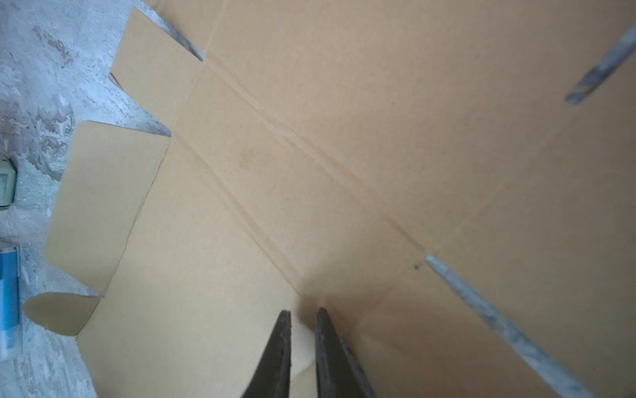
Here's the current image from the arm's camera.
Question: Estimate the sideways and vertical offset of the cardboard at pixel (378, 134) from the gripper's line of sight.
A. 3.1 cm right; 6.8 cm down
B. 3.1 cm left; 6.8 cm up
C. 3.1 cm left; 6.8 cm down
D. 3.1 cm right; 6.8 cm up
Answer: D. 3.1 cm right; 6.8 cm up

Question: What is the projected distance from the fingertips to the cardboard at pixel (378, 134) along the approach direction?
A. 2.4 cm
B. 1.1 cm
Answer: A. 2.4 cm

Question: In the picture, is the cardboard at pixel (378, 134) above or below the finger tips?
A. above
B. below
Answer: A. above

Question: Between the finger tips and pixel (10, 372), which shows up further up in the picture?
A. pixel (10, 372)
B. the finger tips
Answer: B. the finger tips

